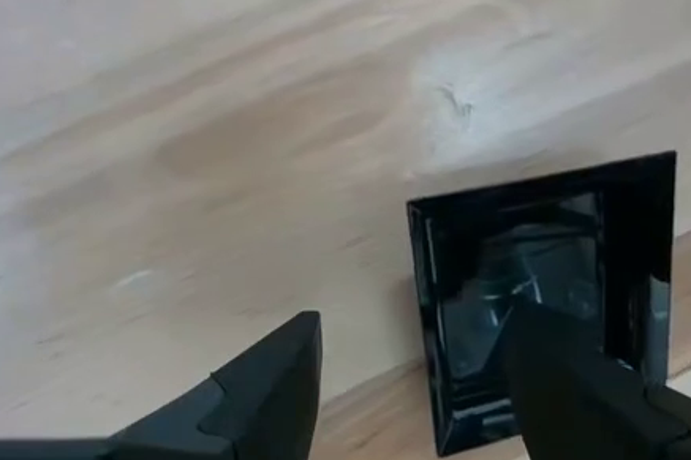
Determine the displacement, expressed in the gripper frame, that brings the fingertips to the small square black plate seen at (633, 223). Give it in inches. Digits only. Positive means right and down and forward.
[+1.9, -0.9, +0.5]
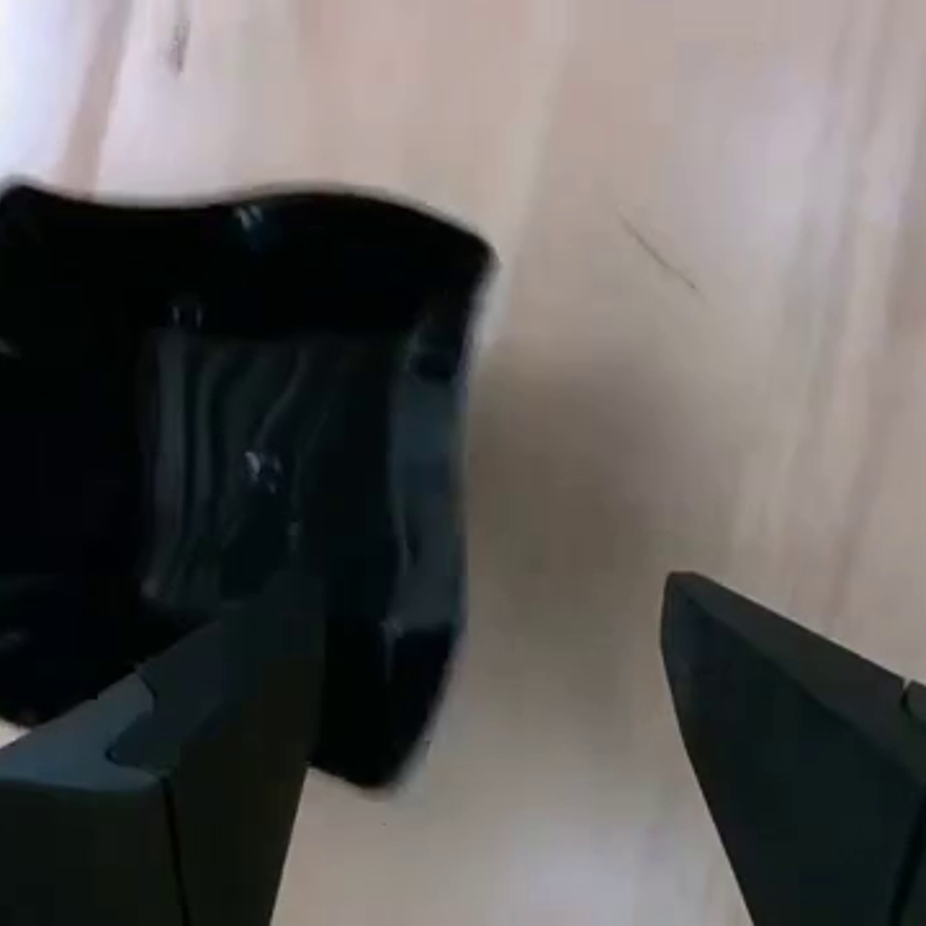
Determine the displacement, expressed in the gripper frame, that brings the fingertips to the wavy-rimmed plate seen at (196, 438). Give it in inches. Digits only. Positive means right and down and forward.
[-2.2, -0.2, +2.3]
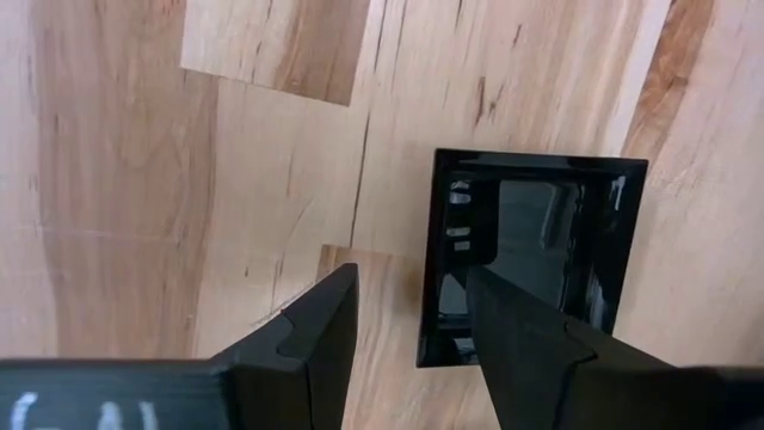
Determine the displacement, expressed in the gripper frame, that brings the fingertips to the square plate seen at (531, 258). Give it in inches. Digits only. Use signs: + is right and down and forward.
[+1.3, -0.3, +0.1]
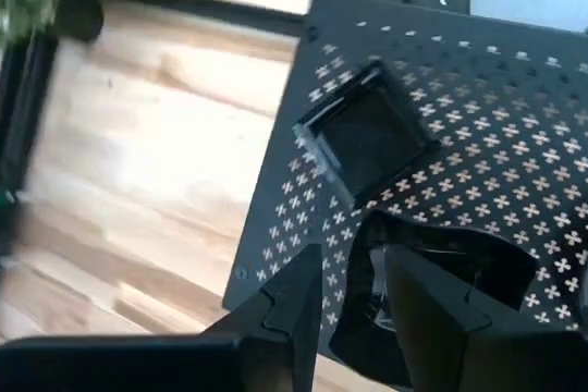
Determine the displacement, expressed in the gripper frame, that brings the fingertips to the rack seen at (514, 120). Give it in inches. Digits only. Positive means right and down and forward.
[+3.8, -1.0, +4.2]
